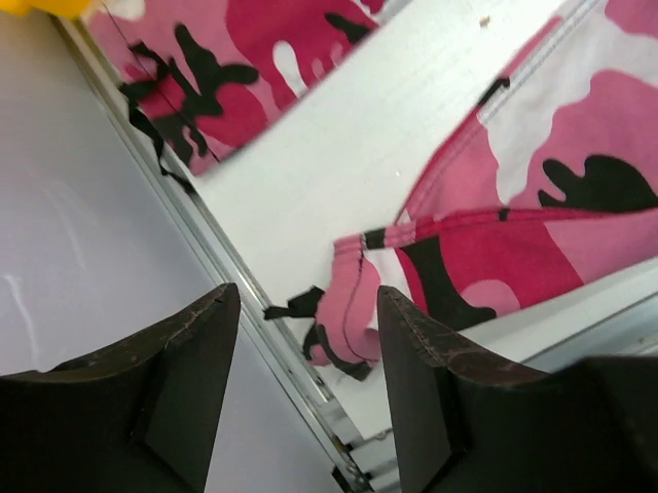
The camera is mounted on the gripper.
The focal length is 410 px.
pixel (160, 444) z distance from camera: 3.2 in
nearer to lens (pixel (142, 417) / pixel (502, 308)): Pixel (142, 417)
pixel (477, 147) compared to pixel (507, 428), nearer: Pixel (507, 428)
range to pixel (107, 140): 15.4 in
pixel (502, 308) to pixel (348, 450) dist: 7.9 in
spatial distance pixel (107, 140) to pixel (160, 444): 15.2 in
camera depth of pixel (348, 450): 14.1 in
